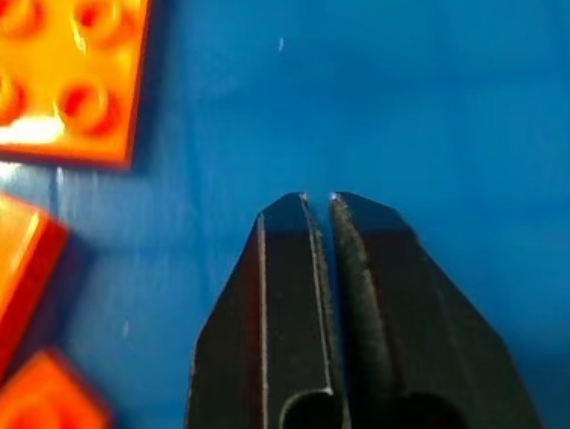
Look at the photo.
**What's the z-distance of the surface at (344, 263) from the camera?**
9.0 cm

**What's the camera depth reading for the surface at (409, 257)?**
7.7 cm

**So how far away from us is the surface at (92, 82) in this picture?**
9.6 cm

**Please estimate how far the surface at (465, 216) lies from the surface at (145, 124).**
6.2 cm

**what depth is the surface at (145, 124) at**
10.8 cm

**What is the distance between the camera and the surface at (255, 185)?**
11.0 cm

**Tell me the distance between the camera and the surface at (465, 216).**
11.5 cm

